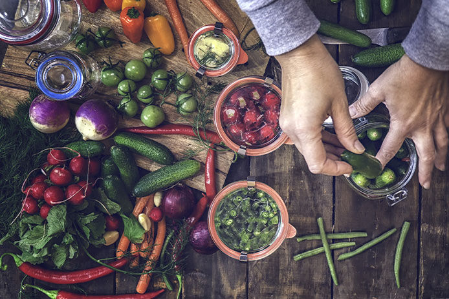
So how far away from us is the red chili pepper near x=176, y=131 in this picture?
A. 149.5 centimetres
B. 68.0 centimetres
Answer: B
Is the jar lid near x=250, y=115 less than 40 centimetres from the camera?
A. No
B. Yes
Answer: A
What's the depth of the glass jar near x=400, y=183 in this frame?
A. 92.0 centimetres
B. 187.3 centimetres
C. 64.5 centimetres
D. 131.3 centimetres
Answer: C
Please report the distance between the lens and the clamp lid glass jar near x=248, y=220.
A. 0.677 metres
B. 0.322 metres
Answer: A
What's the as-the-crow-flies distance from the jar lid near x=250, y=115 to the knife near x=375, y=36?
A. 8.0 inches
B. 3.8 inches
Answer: A
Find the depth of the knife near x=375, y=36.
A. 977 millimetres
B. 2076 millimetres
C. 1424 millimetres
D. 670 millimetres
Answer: D
